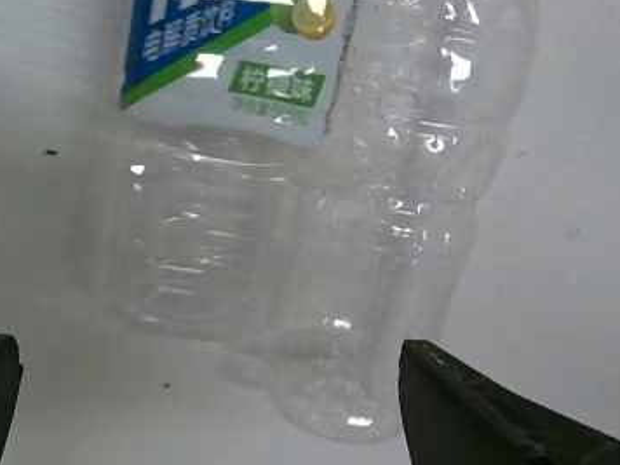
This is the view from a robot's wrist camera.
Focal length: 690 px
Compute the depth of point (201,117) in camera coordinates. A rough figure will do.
7 inches.

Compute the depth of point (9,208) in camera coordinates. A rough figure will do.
9 inches.

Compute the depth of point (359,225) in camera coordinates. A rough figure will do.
11 inches.

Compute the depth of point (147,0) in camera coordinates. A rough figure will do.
7 inches.

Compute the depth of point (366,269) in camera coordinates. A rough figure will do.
11 inches.

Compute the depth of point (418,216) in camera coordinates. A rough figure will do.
9 inches.

